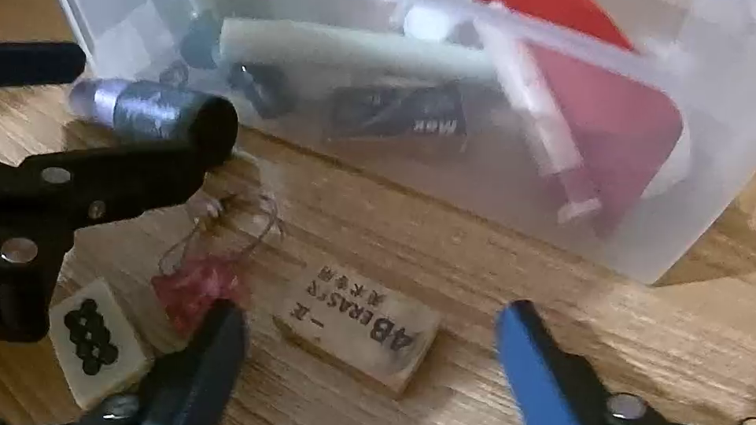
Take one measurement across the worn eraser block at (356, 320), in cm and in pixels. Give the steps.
True size ≈ 2.4 cm
Opposite edges: (335, 361), (377, 283)
Size in the image = √((377 - 335)² + (361 - 283)²) = 89 px
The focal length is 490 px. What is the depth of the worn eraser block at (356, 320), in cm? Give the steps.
Depth = focal length × true size / size in the image = 490 × 2.4 / 89 = 13.2 cm
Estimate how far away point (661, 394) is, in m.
0.112
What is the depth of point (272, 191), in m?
0.165
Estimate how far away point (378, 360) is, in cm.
11.7
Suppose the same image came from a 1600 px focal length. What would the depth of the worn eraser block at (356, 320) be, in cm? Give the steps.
Depth = focal length × true size / size in the image = 1600 × 2.4 / 89 = 43.1 cm
